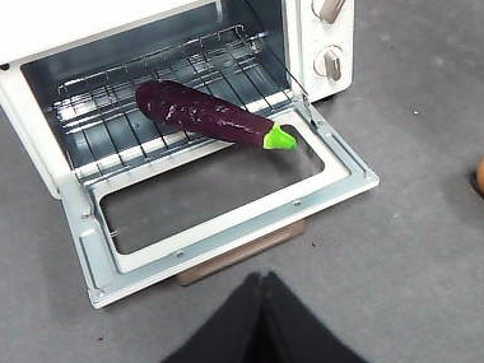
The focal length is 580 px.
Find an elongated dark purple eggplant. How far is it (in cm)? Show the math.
Position in the image: (204, 113)
Edge pixels: (135, 93), (297, 142)
Span in pixels = sqrt((297 - 135)^2 + (142 - 93)^2) = 169 px
True span: about 17.3 cm
Depth = focal length * true span / span in pixels = 580 * 17.3 / 169 = 59.4 cm
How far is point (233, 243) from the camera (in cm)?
53.0
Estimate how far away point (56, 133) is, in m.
0.582
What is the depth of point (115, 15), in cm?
51.0
